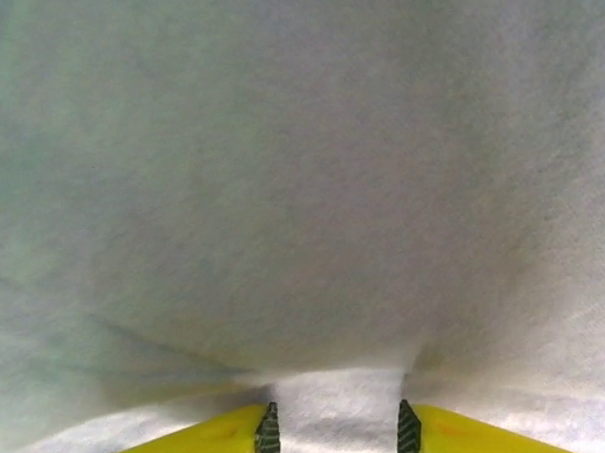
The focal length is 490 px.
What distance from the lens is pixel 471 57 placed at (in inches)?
2.47

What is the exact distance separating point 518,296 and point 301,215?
40mm

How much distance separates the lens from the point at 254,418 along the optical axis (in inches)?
3.29

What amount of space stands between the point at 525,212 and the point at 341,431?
6.1 cm

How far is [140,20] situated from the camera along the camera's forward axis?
65 millimetres

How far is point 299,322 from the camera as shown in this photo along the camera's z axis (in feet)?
0.291

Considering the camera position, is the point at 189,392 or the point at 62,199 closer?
the point at 62,199

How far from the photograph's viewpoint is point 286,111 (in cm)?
6.9

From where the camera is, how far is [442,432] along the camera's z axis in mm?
75

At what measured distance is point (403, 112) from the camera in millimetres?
67

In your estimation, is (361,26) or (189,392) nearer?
(361,26)

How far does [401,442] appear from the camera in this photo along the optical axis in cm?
9.4

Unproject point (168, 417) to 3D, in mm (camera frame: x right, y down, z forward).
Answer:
(-29, 41, 106)

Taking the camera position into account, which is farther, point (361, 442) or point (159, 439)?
point (361, 442)

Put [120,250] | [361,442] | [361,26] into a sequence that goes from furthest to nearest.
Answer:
[361,442] → [120,250] → [361,26]

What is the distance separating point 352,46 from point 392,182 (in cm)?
2.0

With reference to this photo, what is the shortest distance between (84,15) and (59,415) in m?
0.085

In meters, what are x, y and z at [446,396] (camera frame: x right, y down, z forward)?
(0.029, 0.034, 0.096)

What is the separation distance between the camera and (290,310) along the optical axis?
0.088m

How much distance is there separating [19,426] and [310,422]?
67mm

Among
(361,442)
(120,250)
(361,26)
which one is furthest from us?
(361,442)

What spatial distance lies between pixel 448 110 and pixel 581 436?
79 millimetres

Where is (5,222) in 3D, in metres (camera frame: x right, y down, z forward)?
(-0.049, -0.001, 0.083)
